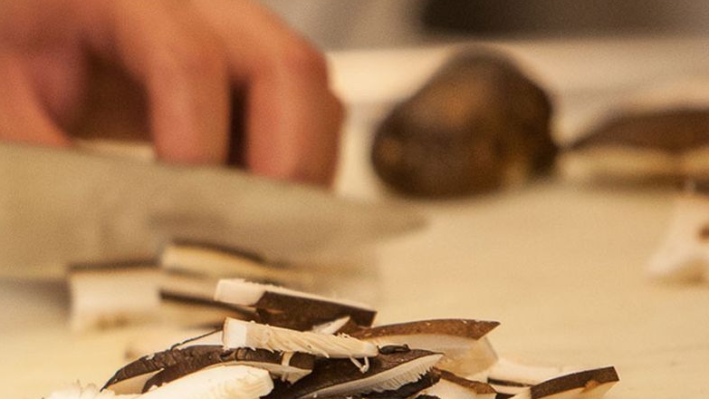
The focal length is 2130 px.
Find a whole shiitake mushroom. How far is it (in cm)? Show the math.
Position in the image: (465, 130)
Edge pixels: (373, 164), (550, 100)
Span in the image = √((550 − 373)² + (164 − 100)²) = 188 px
Actual span ≈ 6.1 cm
Distance = focal length × actual span ÷ span in the image = 2130 × 6.1 ÷ 188 = 69.1 cm
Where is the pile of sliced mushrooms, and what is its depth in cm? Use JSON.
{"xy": [304, 396], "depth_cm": 48.9}
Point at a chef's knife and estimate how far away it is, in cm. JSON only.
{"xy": [0, 206], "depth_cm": 61.2}
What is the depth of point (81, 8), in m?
0.63
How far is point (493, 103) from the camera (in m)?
0.69
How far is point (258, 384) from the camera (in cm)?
47.8
